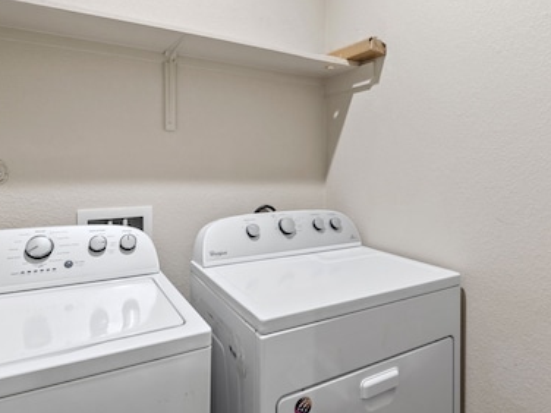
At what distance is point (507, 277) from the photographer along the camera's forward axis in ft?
3.26

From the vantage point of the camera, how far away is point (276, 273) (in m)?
1.16

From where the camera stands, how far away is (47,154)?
49.1 inches

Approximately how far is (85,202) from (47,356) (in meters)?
0.73

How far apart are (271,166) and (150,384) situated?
107cm

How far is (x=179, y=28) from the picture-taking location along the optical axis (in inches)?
44.5

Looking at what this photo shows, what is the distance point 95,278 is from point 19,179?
0.43 metres

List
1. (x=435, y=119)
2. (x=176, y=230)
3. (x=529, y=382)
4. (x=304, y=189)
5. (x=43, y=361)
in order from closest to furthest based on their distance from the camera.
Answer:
(x=43, y=361)
(x=529, y=382)
(x=435, y=119)
(x=176, y=230)
(x=304, y=189)

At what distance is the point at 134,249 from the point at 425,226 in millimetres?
954

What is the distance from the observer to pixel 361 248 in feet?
4.86

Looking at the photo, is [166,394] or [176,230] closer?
[166,394]

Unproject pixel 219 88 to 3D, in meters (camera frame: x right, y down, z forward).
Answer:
(-0.23, -0.50, 1.49)

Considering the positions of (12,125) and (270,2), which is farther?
(270,2)

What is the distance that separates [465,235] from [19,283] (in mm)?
1263

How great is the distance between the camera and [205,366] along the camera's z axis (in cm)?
77

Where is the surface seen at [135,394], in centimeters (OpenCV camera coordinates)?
(-24, 33, 72)

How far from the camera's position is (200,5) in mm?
1409

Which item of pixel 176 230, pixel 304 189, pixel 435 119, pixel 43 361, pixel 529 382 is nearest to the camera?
pixel 43 361

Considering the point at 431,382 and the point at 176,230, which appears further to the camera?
the point at 176,230

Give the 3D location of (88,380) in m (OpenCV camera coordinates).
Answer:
(-0.31, 0.29, 0.69)

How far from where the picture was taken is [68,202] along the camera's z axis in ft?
4.22

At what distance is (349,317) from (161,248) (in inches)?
32.4

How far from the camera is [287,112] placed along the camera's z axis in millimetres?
1655
